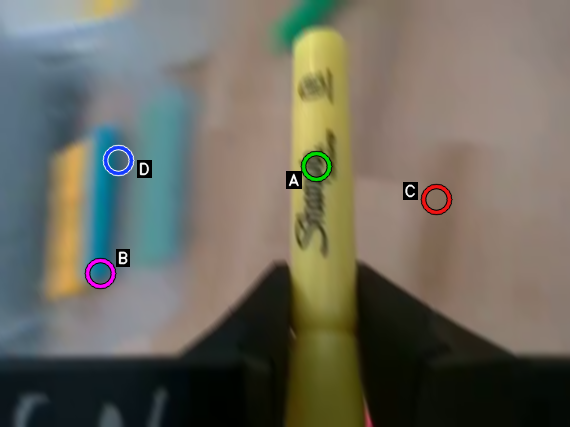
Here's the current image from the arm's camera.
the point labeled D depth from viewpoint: 299 millimeters
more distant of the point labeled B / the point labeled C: The point labeled B
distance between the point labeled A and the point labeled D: 244 millimeters
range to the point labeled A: 99 millimeters
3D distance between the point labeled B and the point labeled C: 246 millimeters
